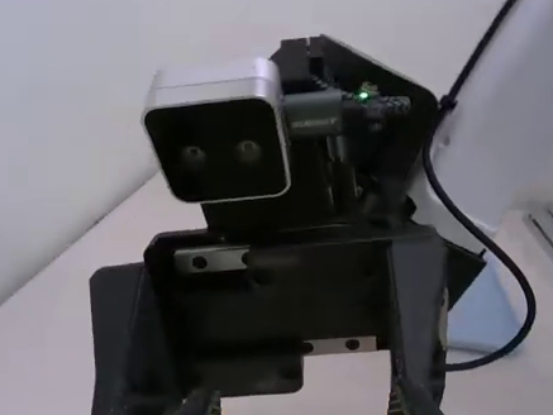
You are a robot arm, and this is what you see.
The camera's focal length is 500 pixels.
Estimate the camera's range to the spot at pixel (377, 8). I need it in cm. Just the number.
82.1
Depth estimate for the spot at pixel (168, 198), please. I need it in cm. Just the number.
84.2
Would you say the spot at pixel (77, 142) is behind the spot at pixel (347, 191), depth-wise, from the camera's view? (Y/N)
Y
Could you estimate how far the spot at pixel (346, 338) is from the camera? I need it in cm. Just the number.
19.5
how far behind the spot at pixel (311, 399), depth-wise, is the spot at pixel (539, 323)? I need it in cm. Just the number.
13.1
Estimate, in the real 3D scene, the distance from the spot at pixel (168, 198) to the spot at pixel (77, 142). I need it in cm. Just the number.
19.7
